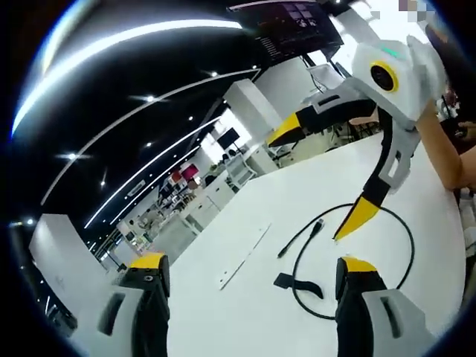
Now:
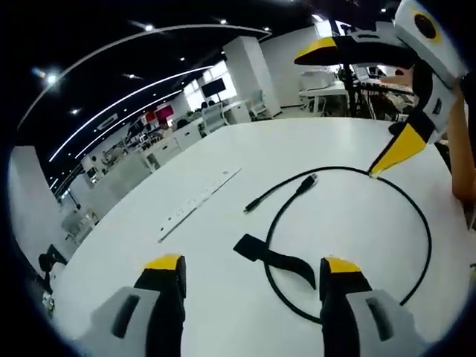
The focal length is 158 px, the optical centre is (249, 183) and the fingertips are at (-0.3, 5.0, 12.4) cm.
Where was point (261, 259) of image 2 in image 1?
[290, 286]
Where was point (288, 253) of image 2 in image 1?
[306, 280]
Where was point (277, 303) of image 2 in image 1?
[304, 316]
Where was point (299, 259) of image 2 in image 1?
[312, 283]
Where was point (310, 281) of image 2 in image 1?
[319, 295]
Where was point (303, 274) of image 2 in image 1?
[315, 291]
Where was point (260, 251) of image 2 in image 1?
[290, 281]
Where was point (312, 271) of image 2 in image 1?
[319, 289]
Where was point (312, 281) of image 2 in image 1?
[320, 295]
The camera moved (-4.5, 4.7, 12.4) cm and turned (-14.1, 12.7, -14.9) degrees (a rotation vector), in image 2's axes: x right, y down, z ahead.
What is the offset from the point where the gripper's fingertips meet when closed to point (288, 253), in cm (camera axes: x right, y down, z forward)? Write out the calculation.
Same point in image 1: (306, 280)
Lens distortion: too large to triangulate
Depth by eye ≈ 19.2 cm
Right of the camera ≈ 5.1 cm
Down from the camera ≈ 9.4 cm
From the fingertips = (right, down, depth) − fingertips = (5.1, 9.4, 19.2) − (-0.3, 5.0, 12.4) = (5.4, 4.4, 6.8) cm
Would the fingertips close on that exact spot? no
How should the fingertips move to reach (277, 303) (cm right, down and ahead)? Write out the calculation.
Same point in image 1: (304, 316)
Lens distortion: too large to triangulate
Depth by eye ≈ 14.0 cm
Right of the camera ≈ 3.1 cm
Down from the camera ≈ 13.8 cm
From the fingertips = (right, down, depth) − fingertips = (3.1, 13.8, 14.0) − (-0.3, 5.0, 12.4) = (3.4, 8.8, 1.6) cm
Would the fingertips close on that exact spot? no
